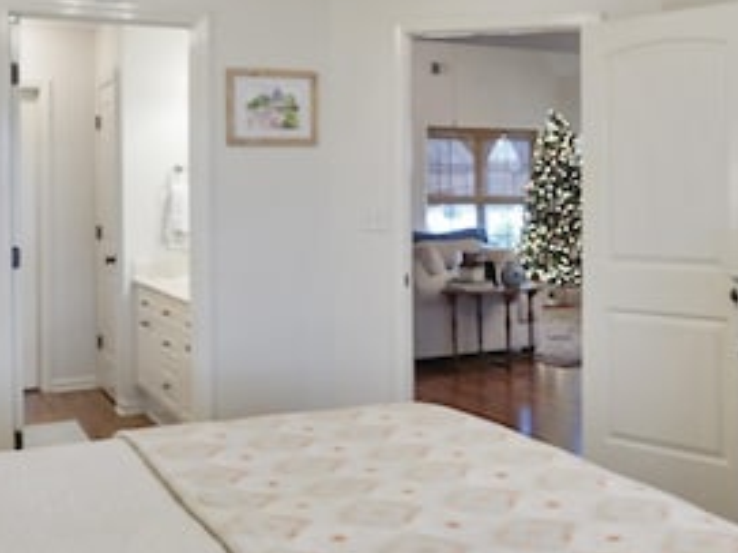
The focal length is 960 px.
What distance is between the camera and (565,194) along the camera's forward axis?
24.5 ft

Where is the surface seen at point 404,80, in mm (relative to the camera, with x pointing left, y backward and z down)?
(-169, -4320, -890)

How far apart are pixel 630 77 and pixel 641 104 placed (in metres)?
0.13

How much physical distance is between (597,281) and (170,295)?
7.15 ft

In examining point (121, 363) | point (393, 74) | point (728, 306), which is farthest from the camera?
point (121, 363)

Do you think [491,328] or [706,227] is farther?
[491,328]

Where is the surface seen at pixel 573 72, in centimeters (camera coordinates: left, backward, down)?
(-188, -853, -187)

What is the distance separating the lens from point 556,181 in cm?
752

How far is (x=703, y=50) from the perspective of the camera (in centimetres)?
349

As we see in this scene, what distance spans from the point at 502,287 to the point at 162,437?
504cm

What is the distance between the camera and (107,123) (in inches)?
239

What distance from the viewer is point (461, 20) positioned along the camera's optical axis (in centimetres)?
421

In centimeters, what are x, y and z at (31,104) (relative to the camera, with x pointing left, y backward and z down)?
(214, -643, -111)

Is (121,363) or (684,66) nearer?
(684,66)

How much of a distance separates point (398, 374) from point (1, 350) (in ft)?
5.33

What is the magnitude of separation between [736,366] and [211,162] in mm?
2327

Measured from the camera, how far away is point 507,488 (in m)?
1.78

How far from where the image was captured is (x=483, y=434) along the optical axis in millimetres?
2205

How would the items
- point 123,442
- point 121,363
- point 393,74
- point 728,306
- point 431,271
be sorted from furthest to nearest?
point 431,271 → point 121,363 → point 393,74 → point 728,306 → point 123,442

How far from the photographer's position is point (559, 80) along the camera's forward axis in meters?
8.53

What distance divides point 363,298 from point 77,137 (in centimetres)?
293

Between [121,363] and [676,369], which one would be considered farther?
[121,363]

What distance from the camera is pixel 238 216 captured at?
4269 mm
